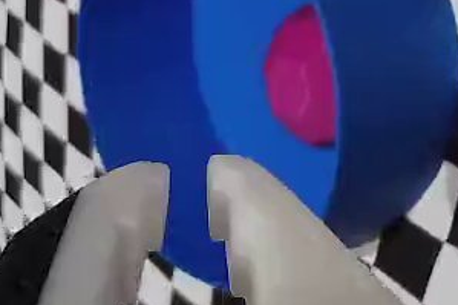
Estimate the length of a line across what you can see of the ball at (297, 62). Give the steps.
True size ≈ 3.3 cm
Opposite edges: (291, 13), (307, 143)
Size in the image = √((307 − 291)² + (143 − 13)²) = 131 px
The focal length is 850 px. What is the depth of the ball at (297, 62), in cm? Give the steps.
Depth = focal length × true size / size in the image = 850 × 3.3 / 131 = 21.4 cm
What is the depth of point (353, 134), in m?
0.155
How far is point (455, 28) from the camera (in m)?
0.175
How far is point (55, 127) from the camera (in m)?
0.357
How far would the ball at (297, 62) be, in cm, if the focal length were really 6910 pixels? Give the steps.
Depth = focal length × true size / size in the image = 6910 × 3.3 / 131 = 174.1 cm
